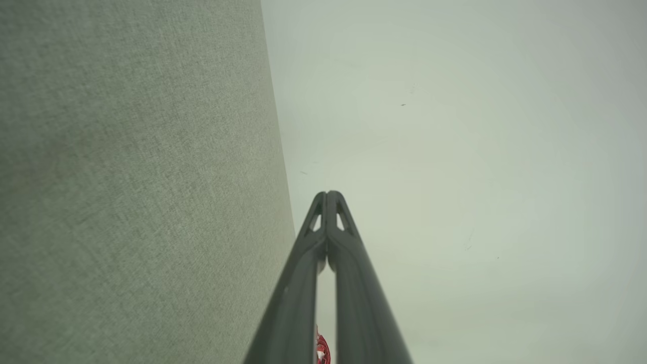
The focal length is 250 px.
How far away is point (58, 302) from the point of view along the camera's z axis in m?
0.108

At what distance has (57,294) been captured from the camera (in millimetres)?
108
